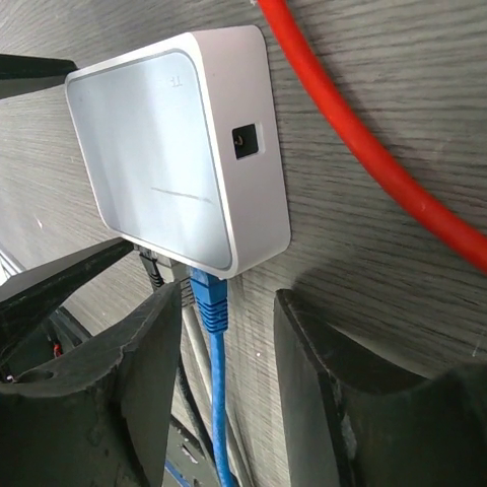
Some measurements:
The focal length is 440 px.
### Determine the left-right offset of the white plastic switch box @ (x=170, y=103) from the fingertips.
Left 14 millimeters.

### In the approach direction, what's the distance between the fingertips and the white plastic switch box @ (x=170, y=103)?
About 27 millimeters.

